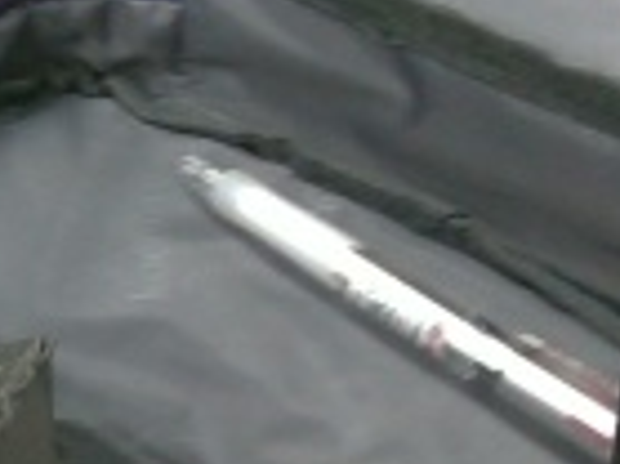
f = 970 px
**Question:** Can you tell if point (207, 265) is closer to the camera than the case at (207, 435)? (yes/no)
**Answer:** No

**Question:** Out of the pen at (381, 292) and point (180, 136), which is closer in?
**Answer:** The pen at (381, 292)

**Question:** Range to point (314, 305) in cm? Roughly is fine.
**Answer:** ~22 cm

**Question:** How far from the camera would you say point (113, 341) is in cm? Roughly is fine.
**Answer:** ~21 cm

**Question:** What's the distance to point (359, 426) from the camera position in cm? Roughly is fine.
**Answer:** ~19 cm

